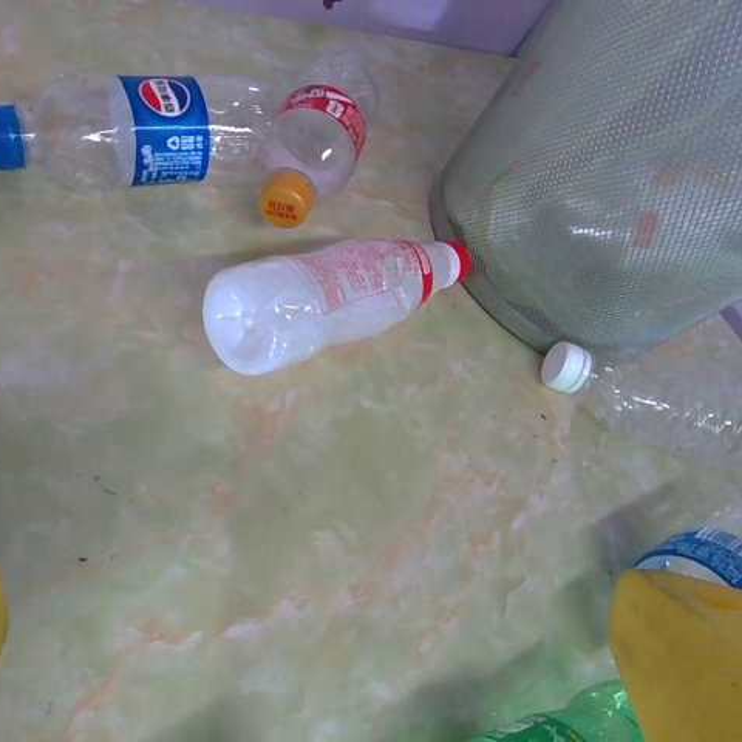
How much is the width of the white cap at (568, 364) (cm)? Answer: roughly 3.1 cm
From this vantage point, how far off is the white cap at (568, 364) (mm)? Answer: The white cap at (568, 364) sits about 401 mm away.
